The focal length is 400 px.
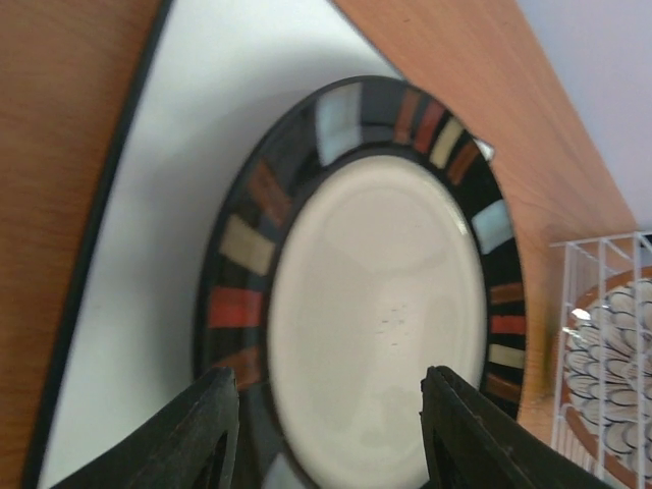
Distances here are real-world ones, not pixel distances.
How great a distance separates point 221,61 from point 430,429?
140 mm

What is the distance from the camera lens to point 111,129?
126mm

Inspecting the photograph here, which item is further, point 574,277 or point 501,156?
point 574,277

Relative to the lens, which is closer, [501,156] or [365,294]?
[365,294]

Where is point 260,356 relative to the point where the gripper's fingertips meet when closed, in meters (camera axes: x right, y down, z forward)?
(-0.023, 0.004, 0.044)

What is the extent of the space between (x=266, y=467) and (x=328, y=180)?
110 mm

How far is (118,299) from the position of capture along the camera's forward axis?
0.408 feet

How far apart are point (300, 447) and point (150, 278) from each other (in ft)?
0.278

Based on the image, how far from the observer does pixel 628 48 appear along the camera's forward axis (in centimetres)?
42.8

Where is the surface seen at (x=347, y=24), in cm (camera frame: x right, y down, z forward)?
(1.3, -11.2, 20.1)

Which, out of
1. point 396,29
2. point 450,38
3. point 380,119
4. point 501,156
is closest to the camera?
point 380,119

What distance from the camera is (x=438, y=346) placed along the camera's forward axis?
0.746ft

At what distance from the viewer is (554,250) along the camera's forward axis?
0.441 meters

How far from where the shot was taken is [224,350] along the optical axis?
120 millimetres

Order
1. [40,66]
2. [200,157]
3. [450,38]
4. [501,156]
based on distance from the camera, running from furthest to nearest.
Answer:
1. [501,156]
2. [450,38]
3. [200,157]
4. [40,66]

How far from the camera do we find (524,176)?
1.246 ft

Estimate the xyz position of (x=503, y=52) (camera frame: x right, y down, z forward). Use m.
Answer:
(0.161, -0.172, 0.352)

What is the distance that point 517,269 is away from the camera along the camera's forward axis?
25.3cm

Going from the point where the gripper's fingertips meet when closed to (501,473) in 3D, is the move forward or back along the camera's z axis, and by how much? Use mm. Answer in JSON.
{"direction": "back", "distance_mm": 40}

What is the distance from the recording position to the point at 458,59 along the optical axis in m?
0.292

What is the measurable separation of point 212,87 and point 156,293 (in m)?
0.077

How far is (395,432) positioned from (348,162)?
0.133 metres

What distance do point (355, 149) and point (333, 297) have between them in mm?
65

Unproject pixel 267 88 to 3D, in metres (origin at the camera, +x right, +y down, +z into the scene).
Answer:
(-0.023, -0.065, 0.164)

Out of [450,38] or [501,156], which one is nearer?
[450,38]

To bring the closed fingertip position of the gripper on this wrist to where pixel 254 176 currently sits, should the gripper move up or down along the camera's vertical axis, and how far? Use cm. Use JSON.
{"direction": "up", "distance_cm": 5.7}

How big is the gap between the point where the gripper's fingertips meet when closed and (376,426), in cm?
10.9
